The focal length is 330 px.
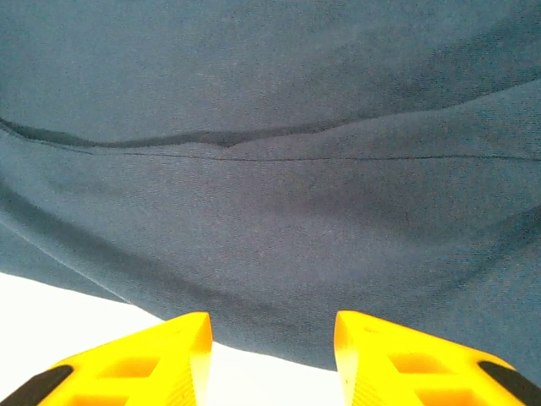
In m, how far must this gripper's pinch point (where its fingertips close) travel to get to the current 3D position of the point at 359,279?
0.074

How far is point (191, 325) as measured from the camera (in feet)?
0.266

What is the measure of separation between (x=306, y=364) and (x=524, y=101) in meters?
0.150

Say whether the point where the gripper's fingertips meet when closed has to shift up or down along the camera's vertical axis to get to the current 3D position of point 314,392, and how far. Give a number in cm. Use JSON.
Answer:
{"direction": "down", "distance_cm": 5.8}

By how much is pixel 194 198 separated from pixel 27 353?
6.49 inches

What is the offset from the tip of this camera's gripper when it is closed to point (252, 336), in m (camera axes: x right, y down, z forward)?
(-0.009, 0.033, 0.078)

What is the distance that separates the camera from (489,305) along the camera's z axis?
13.9cm

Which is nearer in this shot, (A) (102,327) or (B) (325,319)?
(B) (325,319)

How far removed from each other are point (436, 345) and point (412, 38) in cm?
12.9

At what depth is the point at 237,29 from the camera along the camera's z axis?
0.167 m

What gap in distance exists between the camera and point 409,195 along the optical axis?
14.6 cm

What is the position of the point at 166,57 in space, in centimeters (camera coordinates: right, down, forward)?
(-5.5, -8.0, 18.0)

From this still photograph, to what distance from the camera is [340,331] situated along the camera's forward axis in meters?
0.087

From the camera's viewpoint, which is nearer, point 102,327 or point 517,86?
point 517,86

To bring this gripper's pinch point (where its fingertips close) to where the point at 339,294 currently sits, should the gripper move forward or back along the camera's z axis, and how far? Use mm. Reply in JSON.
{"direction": "forward", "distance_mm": 64}

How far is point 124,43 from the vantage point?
0.616 ft

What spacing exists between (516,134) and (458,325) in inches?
3.27

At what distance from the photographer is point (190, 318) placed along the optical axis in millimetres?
86

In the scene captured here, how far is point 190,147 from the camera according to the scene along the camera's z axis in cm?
17.7

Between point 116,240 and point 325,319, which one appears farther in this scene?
point 116,240

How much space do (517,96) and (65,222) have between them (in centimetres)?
24.2

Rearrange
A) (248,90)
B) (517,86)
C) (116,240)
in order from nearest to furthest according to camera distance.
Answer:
1. (517,86)
2. (248,90)
3. (116,240)

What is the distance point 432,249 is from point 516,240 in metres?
0.032

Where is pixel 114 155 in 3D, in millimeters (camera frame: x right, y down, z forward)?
(-89, -29, 193)

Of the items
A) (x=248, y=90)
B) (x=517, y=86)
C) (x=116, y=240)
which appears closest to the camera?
(x=517, y=86)

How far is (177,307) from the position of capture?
178 millimetres

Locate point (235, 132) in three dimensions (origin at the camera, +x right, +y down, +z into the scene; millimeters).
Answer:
(-16, -37, 170)
